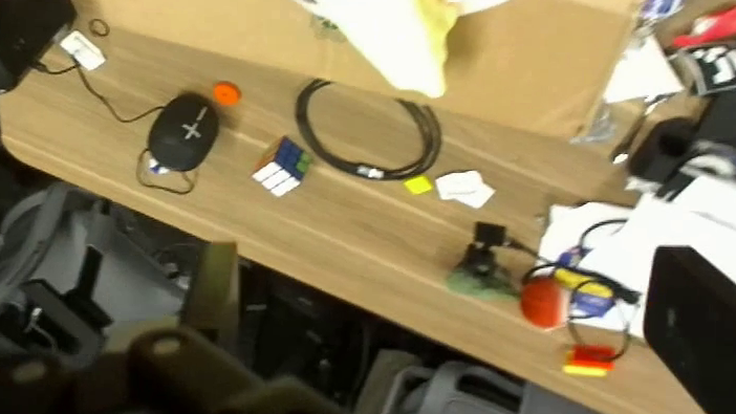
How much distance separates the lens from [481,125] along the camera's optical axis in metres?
1.07

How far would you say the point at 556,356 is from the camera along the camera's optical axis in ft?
4.64

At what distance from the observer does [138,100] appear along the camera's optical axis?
3.994 ft

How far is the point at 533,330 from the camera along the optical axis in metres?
1.38

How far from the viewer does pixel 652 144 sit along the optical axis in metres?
0.98

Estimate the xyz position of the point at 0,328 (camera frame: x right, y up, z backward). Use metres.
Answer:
(-1.148, -0.382, -2.333)

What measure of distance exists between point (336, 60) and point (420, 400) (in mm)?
1697

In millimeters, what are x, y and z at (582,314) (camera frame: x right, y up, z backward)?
(346, -175, -1302)

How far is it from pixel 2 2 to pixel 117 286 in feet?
3.64

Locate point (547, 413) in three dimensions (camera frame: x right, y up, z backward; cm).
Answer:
(35.1, -40.7, -158.5)

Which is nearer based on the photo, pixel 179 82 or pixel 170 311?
pixel 179 82

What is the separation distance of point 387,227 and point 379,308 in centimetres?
24.7

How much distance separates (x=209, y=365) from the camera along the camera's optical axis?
0.11m

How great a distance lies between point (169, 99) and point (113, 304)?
960 millimetres

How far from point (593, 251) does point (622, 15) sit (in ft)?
2.09

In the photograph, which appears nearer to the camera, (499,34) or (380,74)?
(499,34)

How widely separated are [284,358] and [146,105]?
4.912 ft

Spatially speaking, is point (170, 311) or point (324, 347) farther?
point (324, 347)

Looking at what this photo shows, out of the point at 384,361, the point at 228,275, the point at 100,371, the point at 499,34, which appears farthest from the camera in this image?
the point at 384,361

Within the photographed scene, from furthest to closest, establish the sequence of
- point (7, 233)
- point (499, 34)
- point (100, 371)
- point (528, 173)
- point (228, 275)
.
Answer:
point (7, 233), point (528, 173), point (499, 34), point (228, 275), point (100, 371)

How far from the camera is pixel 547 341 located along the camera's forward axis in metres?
1.39

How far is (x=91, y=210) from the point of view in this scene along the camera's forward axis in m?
2.00

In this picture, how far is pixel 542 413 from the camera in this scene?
62.35 inches
